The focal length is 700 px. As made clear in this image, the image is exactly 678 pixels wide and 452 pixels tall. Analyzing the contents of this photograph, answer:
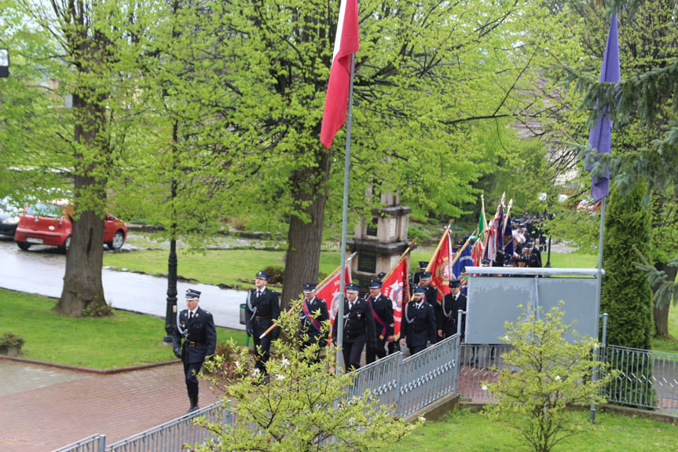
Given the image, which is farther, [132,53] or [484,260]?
[484,260]

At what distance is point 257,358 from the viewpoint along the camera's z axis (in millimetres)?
7000

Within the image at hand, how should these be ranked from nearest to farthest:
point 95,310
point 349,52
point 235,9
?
point 349,52 → point 235,9 → point 95,310

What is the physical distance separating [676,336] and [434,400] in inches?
572

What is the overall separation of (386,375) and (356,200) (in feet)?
27.2

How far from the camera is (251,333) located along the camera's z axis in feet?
38.6

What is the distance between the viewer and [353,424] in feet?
19.6

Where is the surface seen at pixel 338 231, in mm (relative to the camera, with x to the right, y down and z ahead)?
(-22, 152, 19484)

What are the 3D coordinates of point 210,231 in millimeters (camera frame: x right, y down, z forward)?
(-2768, 119, 15227)

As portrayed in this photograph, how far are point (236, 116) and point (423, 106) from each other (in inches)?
149

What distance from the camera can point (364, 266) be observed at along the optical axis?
969 inches

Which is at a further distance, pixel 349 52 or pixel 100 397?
pixel 100 397

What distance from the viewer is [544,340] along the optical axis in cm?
839

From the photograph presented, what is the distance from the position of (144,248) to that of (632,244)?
69.9 feet

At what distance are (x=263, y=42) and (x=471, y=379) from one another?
24.6ft

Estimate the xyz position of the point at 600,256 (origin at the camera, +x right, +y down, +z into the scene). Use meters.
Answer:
(4.14, 0.48, 11.14)

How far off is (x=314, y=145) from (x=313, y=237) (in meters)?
2.51

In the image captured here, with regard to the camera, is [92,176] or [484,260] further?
[484,260]

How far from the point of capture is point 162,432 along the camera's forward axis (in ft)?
23.1

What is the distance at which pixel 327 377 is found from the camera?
601 cm

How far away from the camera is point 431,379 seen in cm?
1067

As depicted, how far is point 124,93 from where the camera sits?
15.6m

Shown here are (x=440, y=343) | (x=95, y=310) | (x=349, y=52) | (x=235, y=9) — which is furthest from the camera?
(x=95, y=310)
